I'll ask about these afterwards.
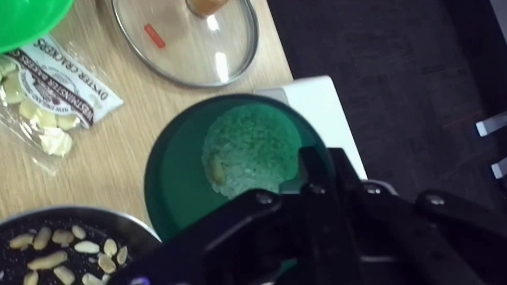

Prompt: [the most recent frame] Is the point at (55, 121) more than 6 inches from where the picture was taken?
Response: yes

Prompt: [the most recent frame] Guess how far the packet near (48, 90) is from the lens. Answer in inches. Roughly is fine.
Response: 12 inches

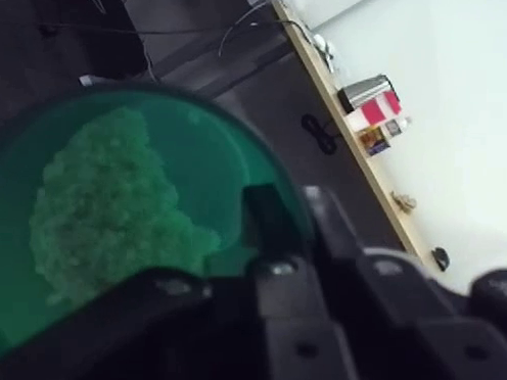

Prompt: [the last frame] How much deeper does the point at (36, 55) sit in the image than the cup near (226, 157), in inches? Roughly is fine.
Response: 107 inches

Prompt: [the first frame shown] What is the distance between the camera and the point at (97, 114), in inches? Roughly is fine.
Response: 13 inches

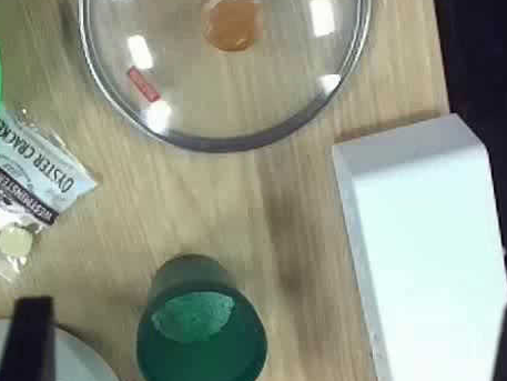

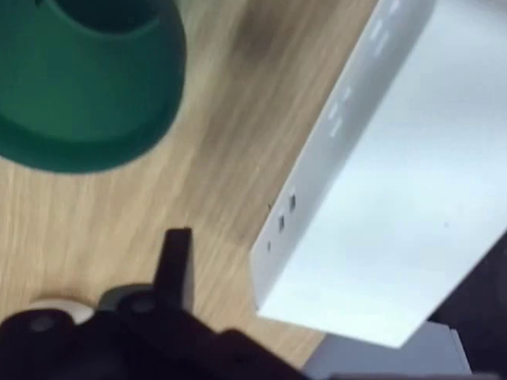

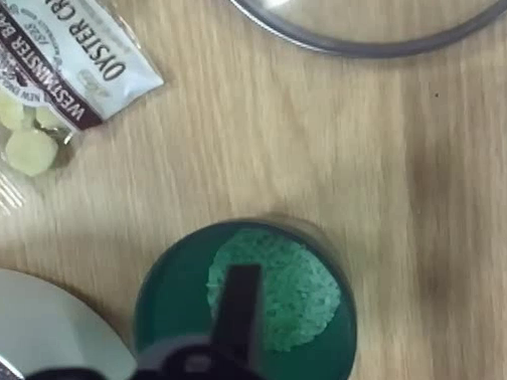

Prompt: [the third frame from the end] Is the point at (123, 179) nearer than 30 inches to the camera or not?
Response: yes

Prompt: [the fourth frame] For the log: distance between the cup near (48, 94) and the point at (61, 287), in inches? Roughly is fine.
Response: 7 inches

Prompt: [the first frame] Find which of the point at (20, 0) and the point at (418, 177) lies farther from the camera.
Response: the point at (418, 177)

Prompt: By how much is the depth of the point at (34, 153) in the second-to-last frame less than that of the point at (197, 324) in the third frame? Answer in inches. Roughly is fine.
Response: 13 inches

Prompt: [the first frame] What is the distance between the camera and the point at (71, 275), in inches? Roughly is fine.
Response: 11 inches

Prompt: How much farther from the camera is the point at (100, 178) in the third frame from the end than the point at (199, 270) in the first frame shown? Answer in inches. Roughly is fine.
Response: 17 inches

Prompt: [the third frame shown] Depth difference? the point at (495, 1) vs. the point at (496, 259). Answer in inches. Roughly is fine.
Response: 33 inches

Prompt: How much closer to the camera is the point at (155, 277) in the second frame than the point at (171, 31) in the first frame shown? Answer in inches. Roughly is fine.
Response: 10 inches

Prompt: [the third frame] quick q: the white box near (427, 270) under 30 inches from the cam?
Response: yes

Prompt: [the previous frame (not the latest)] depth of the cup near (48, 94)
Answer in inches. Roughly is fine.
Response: 9 inches

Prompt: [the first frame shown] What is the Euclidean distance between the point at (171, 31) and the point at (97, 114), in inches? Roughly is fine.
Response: 5 inches

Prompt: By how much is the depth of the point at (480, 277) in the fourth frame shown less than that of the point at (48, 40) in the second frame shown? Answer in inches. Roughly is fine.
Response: 56 inches

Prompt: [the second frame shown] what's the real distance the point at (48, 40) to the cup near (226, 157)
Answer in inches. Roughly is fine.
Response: 121 inches

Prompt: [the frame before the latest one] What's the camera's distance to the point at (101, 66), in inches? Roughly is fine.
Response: 9 inches

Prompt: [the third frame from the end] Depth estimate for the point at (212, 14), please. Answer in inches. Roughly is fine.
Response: 17 inches

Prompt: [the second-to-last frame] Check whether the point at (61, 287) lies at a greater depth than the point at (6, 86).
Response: yes

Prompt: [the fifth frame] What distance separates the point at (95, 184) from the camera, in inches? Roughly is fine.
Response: 13 inches

